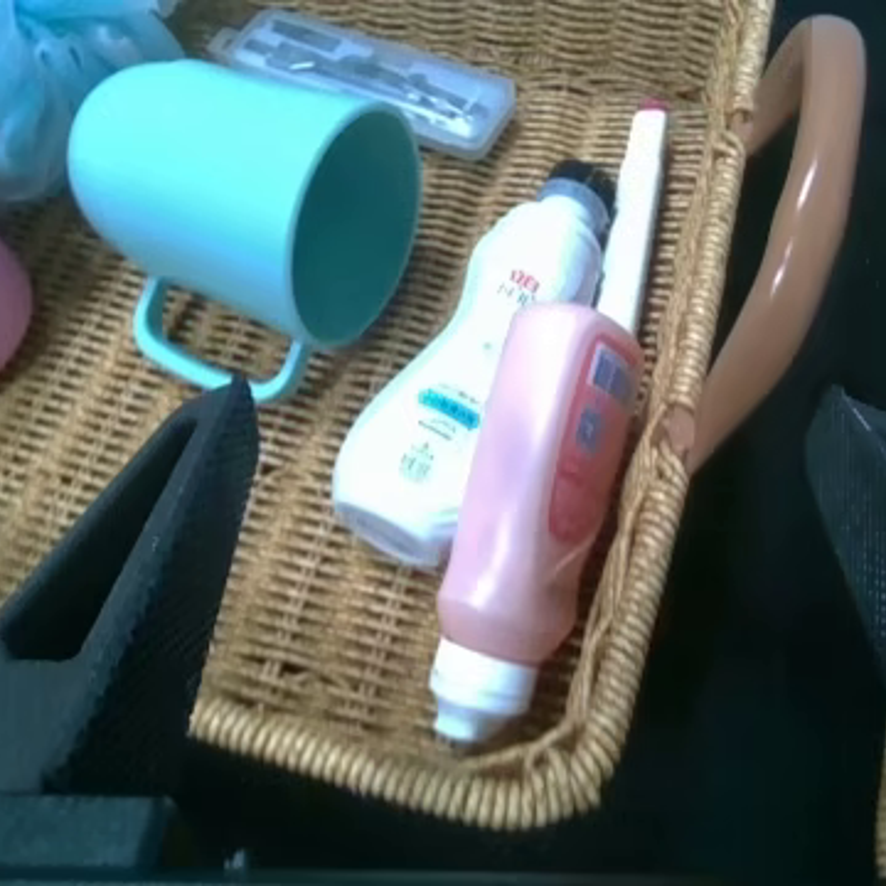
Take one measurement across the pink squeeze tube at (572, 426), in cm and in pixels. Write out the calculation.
Physical size ≈ 3.9 cm
Edge pixels: (491, 405), (627, 441)
Apparent size = √((627 - 491)² + (441 - 405)²) = 141 px
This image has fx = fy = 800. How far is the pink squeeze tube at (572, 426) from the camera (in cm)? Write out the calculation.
Depth = focal length · physical size / apparent size = 800 · 3.9 / 141 = 22.1 cm
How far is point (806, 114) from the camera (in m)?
0.167
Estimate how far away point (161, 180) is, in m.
0.240
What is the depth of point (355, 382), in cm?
28.1
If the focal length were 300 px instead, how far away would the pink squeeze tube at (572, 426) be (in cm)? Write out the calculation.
Depth = focal length · physical size / apparent size = 300 · 3.9 / 141 = 8.3 cm
